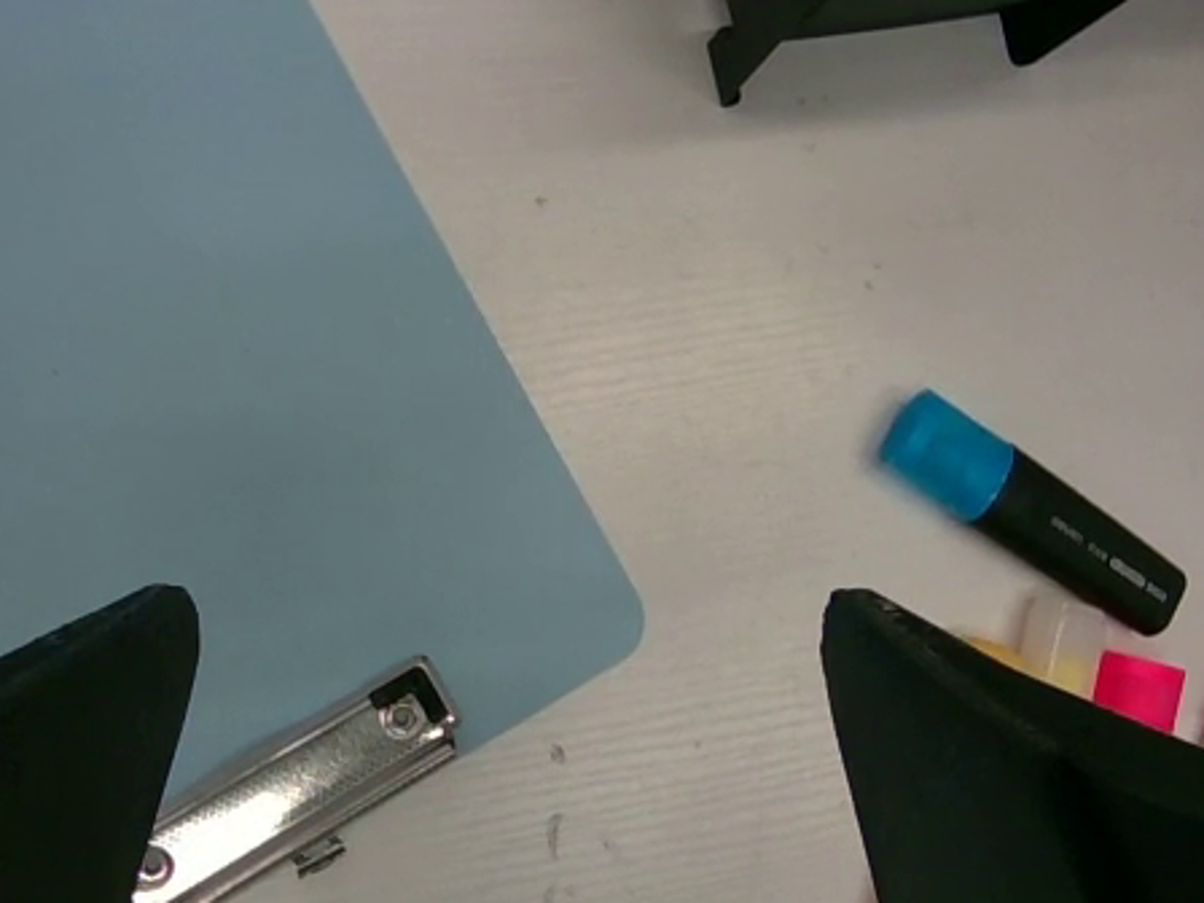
To bring the blue clipboard seen at <6, 243> to the blue-capped highlighter seen at <1025, 514>, is the motion to the right or to the left in the image? right
At a 5.1 centimeters opening, is the blue-capped highlighter seen at <1025, 514> too wide for the gripper fingers? (yes/no) no
Down or up: in the picture, where is the blue-capped highlighter seen at <1025, 514> compared with the blue clipboard seen at <6, 243>? down
